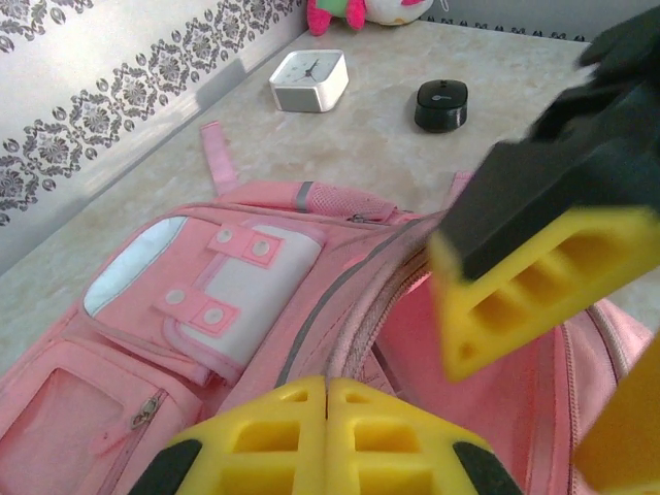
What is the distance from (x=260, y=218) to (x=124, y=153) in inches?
11.92

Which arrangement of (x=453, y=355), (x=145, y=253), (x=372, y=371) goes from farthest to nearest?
(x=145, y=253) → (x=372, y=371) → (x=453, y=355)

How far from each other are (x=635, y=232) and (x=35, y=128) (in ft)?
1.737

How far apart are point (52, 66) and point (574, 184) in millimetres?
517

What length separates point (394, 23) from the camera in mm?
618

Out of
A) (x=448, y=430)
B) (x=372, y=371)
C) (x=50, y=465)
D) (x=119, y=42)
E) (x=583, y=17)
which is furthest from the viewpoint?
(x=583, y=17)

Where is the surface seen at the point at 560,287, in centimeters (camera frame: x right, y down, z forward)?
(5.1, 0.8, 8.6)

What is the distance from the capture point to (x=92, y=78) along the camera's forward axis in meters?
0.459

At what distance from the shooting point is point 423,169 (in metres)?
0.435

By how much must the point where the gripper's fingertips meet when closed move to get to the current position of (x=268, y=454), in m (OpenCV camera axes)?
(-0.009, -0.004, -0.033)

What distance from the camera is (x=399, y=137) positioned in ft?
1.558

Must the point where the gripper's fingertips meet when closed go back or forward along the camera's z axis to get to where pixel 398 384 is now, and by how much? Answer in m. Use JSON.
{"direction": "forward", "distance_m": 0.105}

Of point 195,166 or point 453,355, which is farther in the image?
point 195,166

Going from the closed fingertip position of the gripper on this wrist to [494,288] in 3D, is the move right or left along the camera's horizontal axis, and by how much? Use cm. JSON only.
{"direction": "right", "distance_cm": 3.7}

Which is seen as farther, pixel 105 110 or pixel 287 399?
pixel 105 110

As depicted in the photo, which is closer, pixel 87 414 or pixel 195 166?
pixel 87 414

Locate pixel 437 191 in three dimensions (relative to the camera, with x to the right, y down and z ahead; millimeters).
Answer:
(117, -61, 414)

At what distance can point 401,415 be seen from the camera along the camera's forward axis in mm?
73

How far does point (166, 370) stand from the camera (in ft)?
0.819

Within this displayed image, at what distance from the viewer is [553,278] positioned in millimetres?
87

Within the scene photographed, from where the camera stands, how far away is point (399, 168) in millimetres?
443

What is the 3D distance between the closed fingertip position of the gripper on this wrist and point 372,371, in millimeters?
109

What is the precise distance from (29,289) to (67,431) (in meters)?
0.257

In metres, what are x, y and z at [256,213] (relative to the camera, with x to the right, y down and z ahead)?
(-0.055, -0.030, 0.334)

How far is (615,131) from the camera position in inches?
2.91

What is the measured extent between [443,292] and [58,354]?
0.277 meters

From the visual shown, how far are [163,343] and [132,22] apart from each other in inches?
16.28
